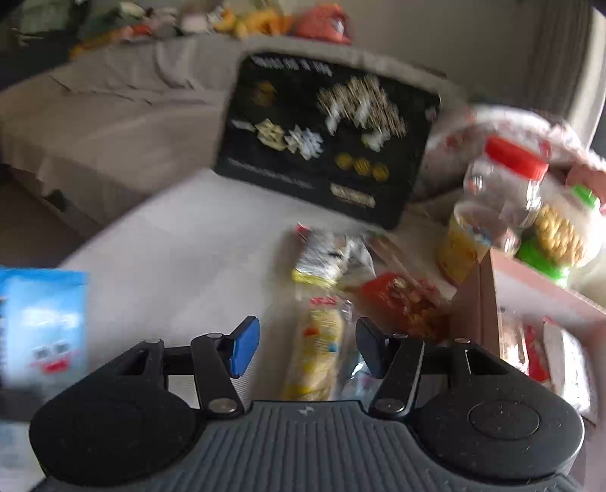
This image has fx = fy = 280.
Depth to the brown box at (489, 303), please.

6 inches

Distance of the jar at (508, 178) from the lens?

8 inches

Work out how far the point at (350, 133) is from the camera's viewpoint.

11 inches

What distance separates the point at (332, 164) from the camera?

12 inches

Is the point at (241, 307) nearer to the camera than the point at (127, 203), or the other way round?

The point at (241, 307)

Which of the point at (153, 142) and the point at (428, 240) is the camera farther from?

The point at (153, 142)

